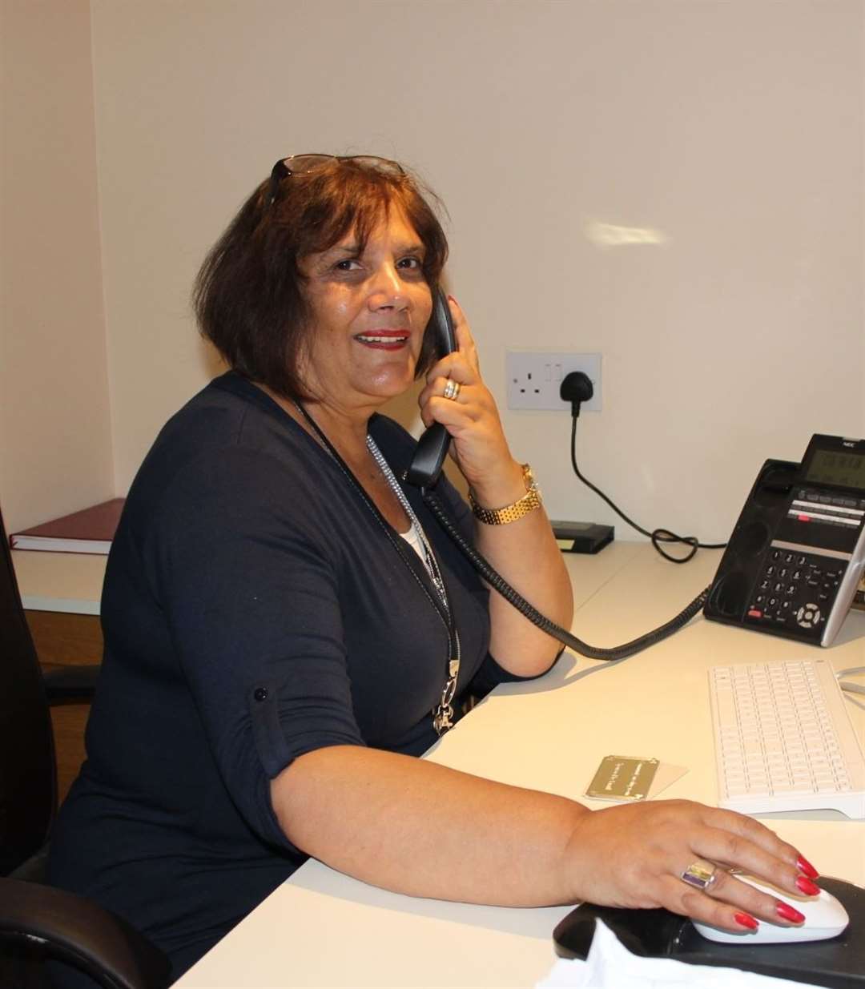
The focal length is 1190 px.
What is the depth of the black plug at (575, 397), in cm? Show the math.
Opposite edges: (576, 371), (576, 418)
Physical span: about 8.2 cm
Apparent span = 418 - 371 = 47 px
Depth = focal length * physical span / apparent span = 1190 * 8.2 / 47 = 207.6 cm
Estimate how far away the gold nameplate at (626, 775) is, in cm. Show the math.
Opposite edges: (585, 795), (658, 762)
Physical span: about 7.5 cm
Apparent span = sqrt((658 - 585)^2 + (795 - 762)^2) = 80 px
Depth = focal length * physical span / apparent span = 1190 * 7.5 / 80 = 111.6 cm
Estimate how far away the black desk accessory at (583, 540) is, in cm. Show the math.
Opposite edges: (553, 533), (614, 537)
Physical span: about 10.6 cm
Apparent span = sqrt((614 - 553)^2 + (537 - 533)^2) = 61 px
Depth = focal length * physical span / apparent span = 1190 * 10.6 / 61 = 206.8 cm
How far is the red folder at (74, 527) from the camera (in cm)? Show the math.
Opposite edges: (11, 548), (123, 508)
Physical span: about 20.8 cm
Apparent span = sqrt((123 - 11)^2 + (548 - 508)^2) = 119 px
Depth = focal length * physical span / apparent span = 1190 * 20.8 / 119 = 208.0 cm
